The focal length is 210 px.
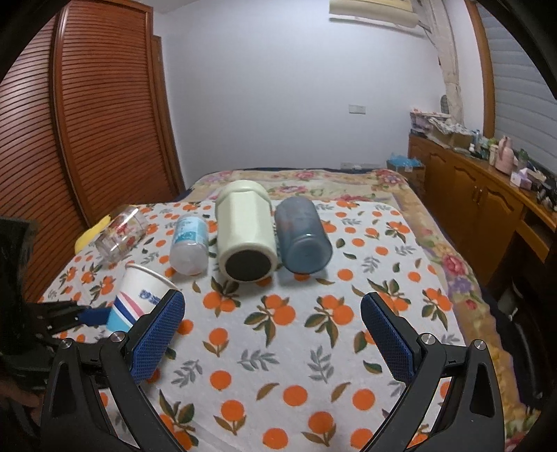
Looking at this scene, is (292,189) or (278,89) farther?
(278,89)

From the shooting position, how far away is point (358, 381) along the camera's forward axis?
0.478ft

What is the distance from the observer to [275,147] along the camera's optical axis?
208.0 cm

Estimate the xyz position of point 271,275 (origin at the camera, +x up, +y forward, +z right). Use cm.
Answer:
(-5.8, 27.3, -0.3)

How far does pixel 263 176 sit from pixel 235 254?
1.205 meters

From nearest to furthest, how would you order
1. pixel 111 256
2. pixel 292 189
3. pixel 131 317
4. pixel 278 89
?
1. pixel 131 317
2. pixel 111 256
3. pixel 292 189
4. pixel 278 89

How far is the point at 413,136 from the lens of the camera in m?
1.667

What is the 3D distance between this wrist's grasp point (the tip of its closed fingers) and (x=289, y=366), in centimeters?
9.9

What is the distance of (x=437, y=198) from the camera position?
1347 millimetres

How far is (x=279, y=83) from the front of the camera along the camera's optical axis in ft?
5.554

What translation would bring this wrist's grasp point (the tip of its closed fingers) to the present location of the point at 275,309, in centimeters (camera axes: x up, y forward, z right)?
(-5.1, 9.8, 0.2)

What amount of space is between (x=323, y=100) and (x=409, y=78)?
995 mm

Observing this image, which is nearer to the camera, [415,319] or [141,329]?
[141,329]

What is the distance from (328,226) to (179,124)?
2.332 m

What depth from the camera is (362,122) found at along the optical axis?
1.794 m

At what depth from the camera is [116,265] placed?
303mm

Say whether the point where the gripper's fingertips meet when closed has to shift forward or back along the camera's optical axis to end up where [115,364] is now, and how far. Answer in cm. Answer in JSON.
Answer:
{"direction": "back", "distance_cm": 8.2}

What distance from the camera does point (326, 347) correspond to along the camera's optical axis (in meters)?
0.181

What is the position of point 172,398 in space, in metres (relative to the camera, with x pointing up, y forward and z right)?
(-0.156, 0.137, -0.094)

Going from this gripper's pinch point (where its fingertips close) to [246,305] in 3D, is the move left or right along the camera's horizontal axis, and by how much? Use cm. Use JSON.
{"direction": "left", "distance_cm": 3.1}

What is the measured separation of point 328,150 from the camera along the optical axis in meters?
2.017

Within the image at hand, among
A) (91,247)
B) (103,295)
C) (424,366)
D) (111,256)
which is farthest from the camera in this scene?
(91,247)

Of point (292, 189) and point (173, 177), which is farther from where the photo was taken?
point (173, 177)

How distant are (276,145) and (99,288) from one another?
2071 millimetres

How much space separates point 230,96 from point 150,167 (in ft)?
4.099

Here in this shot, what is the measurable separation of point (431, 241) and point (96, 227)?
1.231 metres

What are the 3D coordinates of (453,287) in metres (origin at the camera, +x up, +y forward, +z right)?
(-0.177, 0.475, 0.565)
